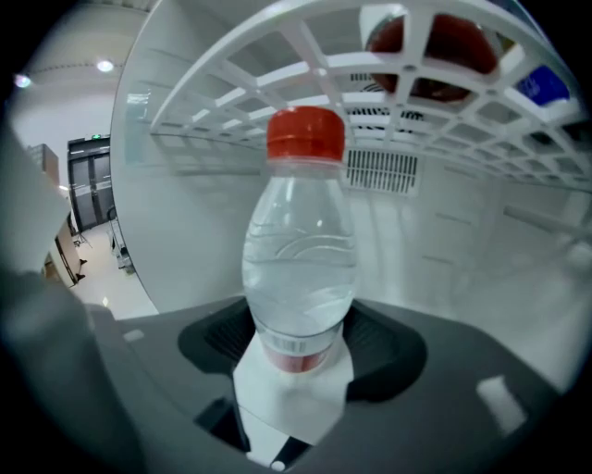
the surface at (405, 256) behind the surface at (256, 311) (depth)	10.1 cm
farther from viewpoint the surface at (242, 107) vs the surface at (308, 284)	the surface at (242, 107)
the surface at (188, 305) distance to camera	13.7 cm
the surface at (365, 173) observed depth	16.3 cm
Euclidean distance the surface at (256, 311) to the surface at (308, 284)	3.2 cm
